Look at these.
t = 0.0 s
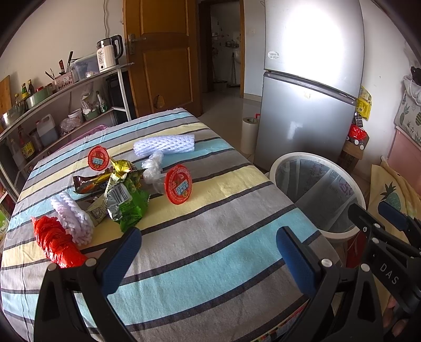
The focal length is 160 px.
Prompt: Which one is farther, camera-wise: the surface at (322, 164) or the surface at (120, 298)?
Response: the surface at (322, 164)

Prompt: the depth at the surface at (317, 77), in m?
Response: 0.471 metres

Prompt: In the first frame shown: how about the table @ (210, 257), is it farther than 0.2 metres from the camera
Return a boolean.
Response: false

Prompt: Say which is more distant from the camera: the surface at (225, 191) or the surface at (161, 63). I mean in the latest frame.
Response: the surface at (161, 63)

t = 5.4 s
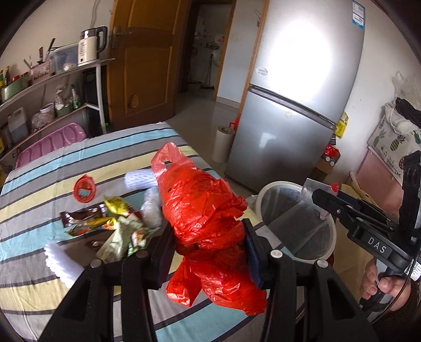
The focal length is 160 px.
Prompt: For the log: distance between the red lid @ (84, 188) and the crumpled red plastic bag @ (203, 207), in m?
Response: 0.236 metres

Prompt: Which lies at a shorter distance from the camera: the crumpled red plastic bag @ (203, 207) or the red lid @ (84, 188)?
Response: the crumpled red plastic bag

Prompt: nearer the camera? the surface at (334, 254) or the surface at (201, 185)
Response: the surface at (201, 185)

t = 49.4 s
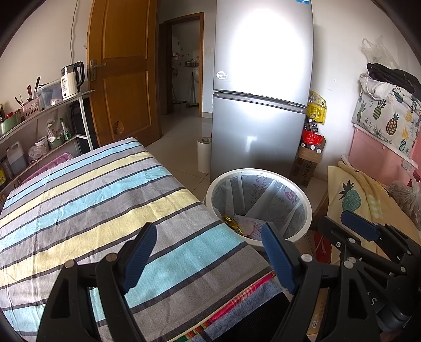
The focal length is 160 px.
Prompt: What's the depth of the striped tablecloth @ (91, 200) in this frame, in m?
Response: 0.257 metres

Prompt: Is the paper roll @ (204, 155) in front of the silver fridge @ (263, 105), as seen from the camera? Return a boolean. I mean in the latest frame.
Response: false

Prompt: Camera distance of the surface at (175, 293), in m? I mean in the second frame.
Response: 0.102 metres

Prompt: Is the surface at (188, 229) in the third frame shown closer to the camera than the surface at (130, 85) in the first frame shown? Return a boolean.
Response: true

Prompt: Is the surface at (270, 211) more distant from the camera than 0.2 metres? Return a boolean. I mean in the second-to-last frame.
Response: true

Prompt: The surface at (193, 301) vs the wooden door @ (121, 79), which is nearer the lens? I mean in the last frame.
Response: the surface at (193, 301)

